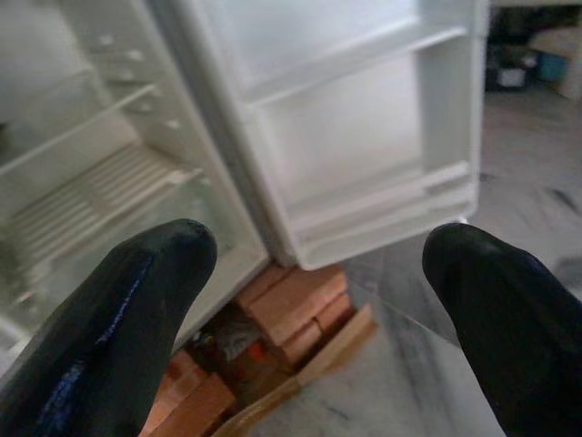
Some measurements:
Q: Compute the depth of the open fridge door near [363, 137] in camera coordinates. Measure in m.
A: 0.642 m or so.
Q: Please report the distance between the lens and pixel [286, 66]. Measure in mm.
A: Looks like 541 mm.
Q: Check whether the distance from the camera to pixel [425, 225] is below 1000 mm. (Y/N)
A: Y
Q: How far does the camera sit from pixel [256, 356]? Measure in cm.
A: Looks like 93.3 cm.
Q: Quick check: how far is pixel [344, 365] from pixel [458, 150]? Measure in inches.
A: Approximately 21.5 in.
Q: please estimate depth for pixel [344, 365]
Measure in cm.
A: Pixel [344, 365] sits about 86.5 cm away.
